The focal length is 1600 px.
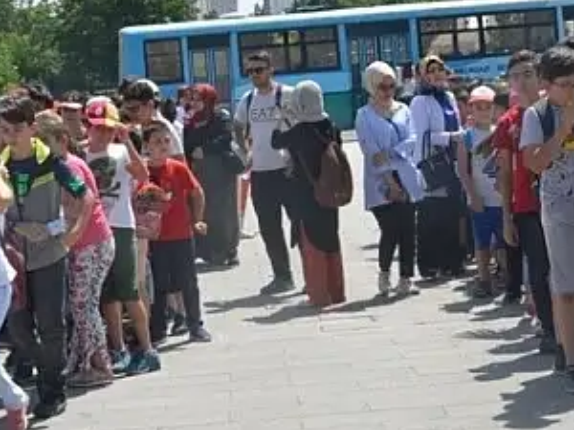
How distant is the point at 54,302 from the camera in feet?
28.0

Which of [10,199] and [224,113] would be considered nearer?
[10,199]

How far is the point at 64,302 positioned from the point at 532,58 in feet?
10.2

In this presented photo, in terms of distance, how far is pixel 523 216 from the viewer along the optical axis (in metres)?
8.80

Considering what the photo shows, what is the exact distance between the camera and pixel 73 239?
28.1 ft

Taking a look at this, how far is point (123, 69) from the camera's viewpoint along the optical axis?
116ft

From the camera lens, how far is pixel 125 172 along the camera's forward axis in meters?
9.80

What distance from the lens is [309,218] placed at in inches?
469

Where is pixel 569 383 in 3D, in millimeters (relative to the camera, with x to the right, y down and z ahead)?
(1467, 876, 8428)

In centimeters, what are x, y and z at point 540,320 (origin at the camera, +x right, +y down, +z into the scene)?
(146, 61, 934)

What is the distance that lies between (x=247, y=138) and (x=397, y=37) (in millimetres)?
23104

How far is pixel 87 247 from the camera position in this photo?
9096 millimetres

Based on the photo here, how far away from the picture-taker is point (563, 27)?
35.9 m

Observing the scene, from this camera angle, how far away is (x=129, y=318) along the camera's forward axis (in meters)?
10.0

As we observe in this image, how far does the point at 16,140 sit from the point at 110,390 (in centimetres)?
170

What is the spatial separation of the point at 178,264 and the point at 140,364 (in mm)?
1134

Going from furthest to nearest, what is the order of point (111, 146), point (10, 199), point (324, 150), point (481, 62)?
point (481, 62) → point (324, 150) → point (111, 146) → point (10, 199)

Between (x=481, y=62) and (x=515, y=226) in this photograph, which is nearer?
(x=515, y=226)

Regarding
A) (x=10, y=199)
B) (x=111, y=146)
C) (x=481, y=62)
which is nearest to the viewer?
(x=10, y=199)

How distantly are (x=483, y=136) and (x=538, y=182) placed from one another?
348cm

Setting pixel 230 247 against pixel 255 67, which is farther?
pixel 230 247

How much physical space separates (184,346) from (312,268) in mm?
1628

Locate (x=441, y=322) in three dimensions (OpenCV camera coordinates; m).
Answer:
(1.06, 0.74, 11.07)
